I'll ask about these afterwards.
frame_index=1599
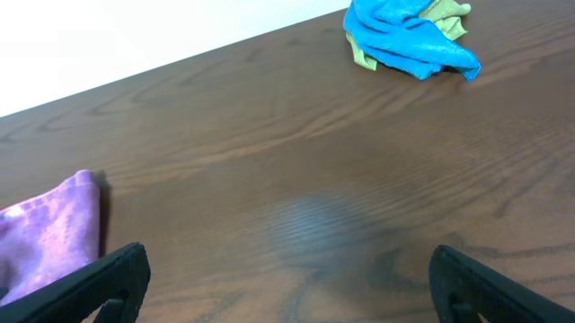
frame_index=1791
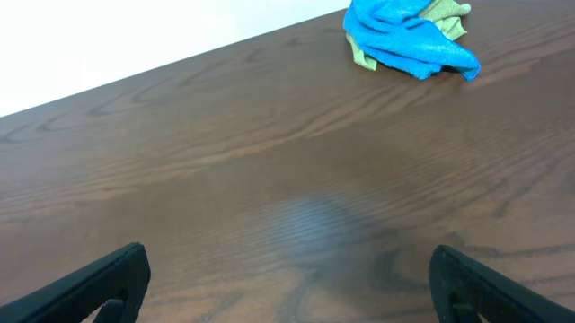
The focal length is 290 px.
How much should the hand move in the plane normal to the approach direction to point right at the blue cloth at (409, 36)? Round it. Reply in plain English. Lining up the fingers on the blue cloth at (409, 36) means moving them 18 cm right and 6 cm up.
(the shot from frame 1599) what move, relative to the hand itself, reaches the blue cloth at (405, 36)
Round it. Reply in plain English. In the end effector's own frame, reaching the blue cloth at (405, 36) takes a move of 18 cm right, 6 cm up and 39 cm forward.
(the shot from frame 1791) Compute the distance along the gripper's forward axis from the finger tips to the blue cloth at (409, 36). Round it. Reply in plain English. Moving straight along its axis, the tool tip reaches the level of the blue cloth at (409, 36) after 39 cm.
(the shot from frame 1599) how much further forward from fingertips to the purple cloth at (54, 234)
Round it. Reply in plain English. Ignoring sideways offset, the purple cloth at (54, 234) is ahead of the fingertips along the gripper's pointing direction by 20 cm.
